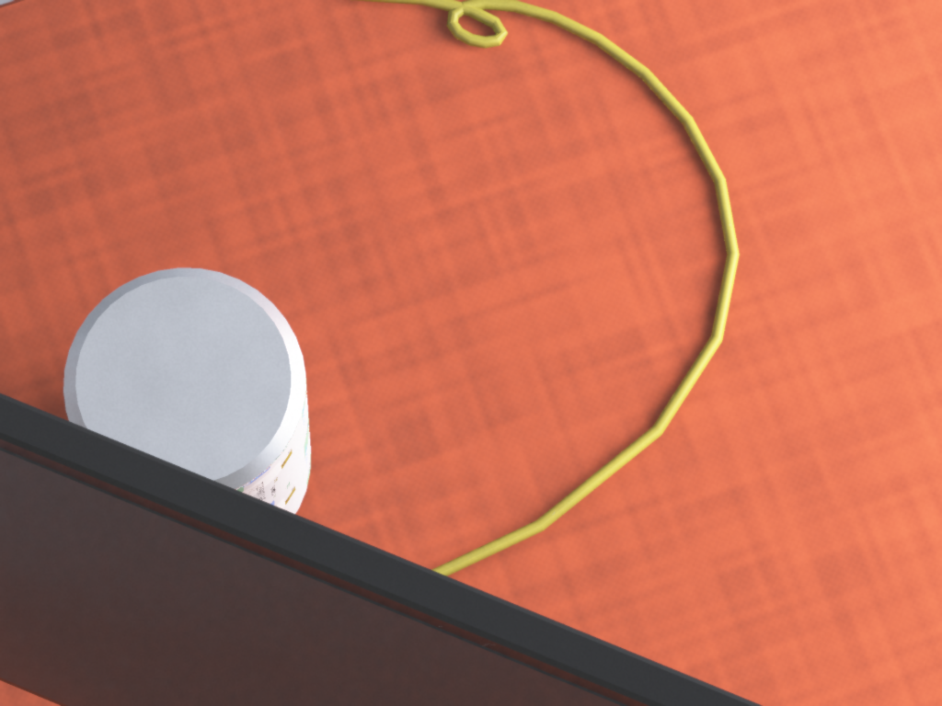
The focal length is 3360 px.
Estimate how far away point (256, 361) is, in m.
1.03
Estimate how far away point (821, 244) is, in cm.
115.8
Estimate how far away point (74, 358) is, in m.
1.03
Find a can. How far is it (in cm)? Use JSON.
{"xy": [197, 381], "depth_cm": 102.5}
